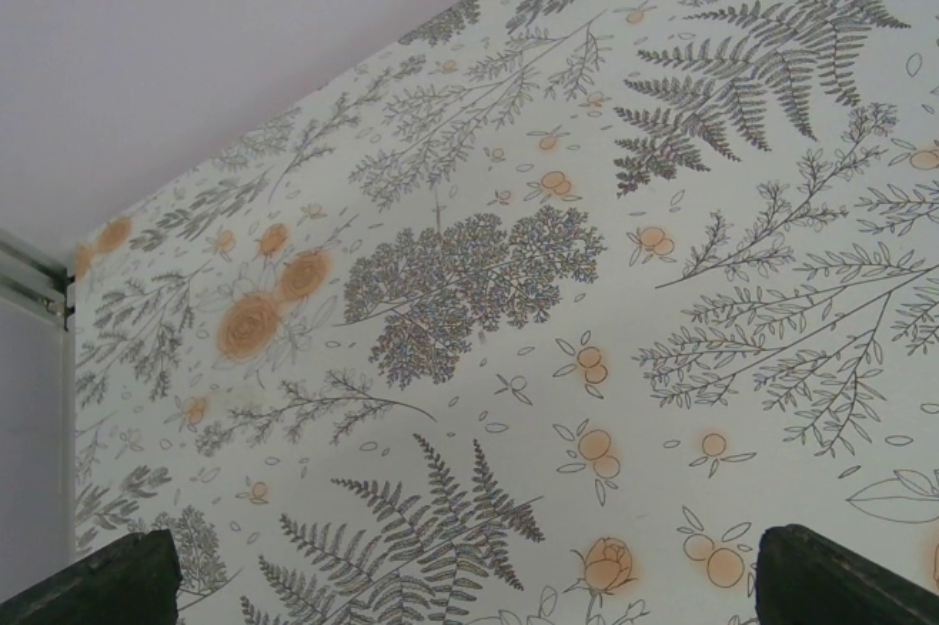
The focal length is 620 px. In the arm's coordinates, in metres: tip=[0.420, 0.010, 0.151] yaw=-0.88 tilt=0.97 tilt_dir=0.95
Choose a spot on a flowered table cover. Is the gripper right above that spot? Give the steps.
Flowered table cover: at (585, 307)
Spot straight below the gripper: (610, 622)
Offset right in the image: about 0.004 m
Offset up in the image: about 0.123 m
Image right, in the arm's axes = (cos(yaw), sin(yaw)) = (cos(-0.88), sin(-0.88)) = (0.637, -0.771)
Image up, in the arm's axes = (-sin(yaw), cos(yaw)) = (0.771, 0.637)
Move = offset right * image right + offset up * image up = 0.004 * (0.637, -0.771) + 0.123 * (0.771, 0.637) = (0.097, 0.075) m
New position = tip + move = (0.420, 0.010) + (0.097, 0.075) = (0.517, 0.085) m
Length of the move = sqrt(0.097^2 + 0.075^2) = 0.123 m
Lined up (within 0.02 m)? 0.123 >= 0.02, so no
